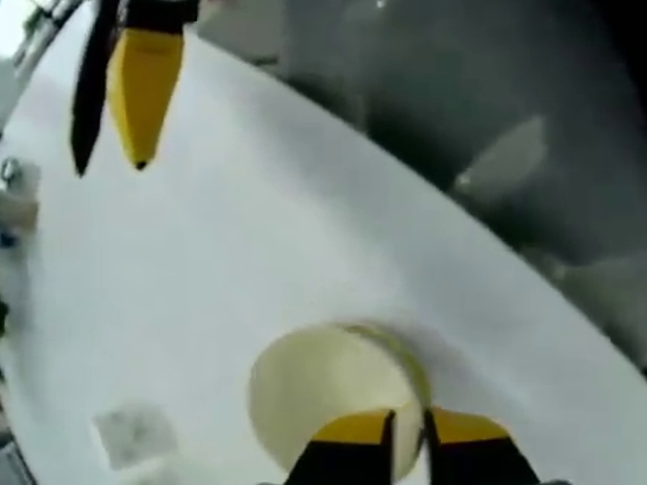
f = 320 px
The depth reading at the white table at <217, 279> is 26 cm.
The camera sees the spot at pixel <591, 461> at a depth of 14 cm.
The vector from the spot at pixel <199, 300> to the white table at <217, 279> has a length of 3 cm.
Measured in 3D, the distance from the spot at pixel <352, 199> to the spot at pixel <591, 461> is 29 cm.
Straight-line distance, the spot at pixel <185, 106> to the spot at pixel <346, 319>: 29 cm.
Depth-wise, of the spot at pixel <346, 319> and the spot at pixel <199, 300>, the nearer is the spot at pixel <346, 319>.
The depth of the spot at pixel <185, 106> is 32 cm.
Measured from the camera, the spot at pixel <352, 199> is 24 cm away.
